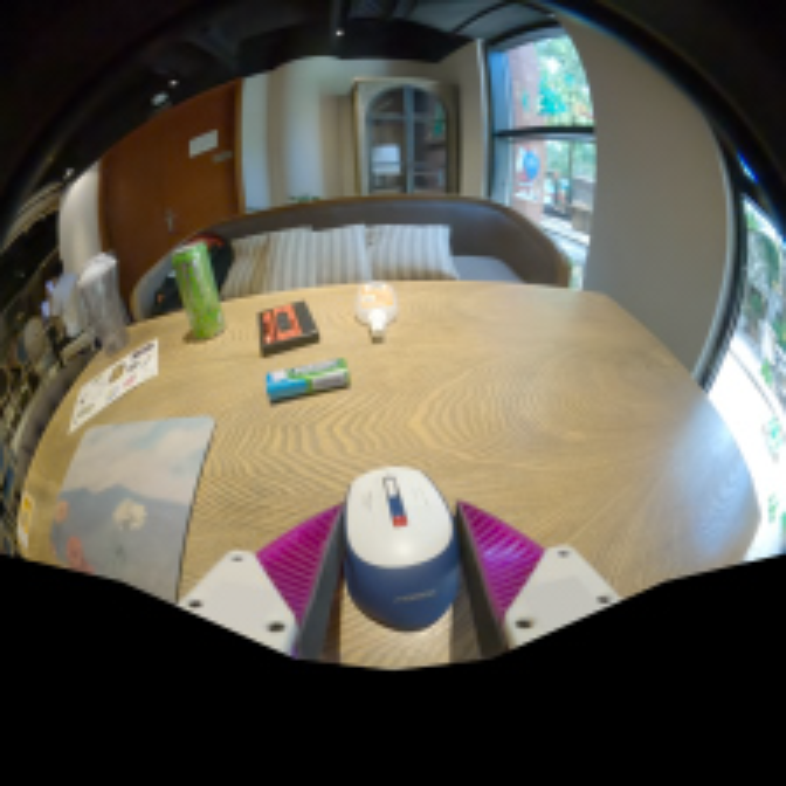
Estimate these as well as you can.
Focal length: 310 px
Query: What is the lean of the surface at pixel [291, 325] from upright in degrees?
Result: 89
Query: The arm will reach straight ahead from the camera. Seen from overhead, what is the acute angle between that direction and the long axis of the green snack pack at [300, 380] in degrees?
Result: 76
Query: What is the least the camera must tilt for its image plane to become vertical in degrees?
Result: 40
